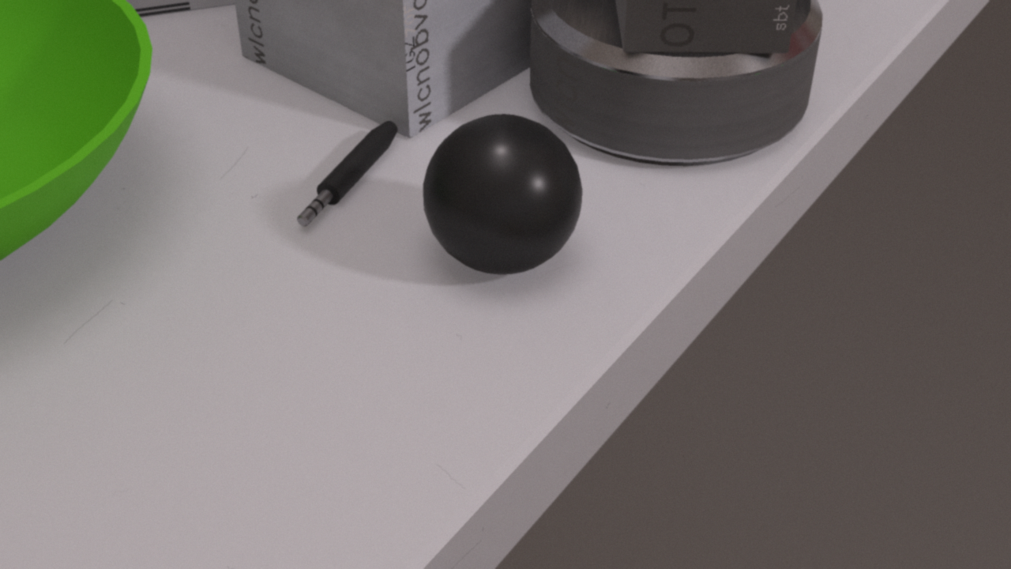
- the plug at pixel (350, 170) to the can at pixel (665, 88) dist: 8.9 centimetres
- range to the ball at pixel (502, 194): 29.5 centimetres
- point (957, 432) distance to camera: 150.8 centimetres
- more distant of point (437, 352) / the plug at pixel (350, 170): the plug at pixel (350, 170)
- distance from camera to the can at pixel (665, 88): 34.0 centimetres
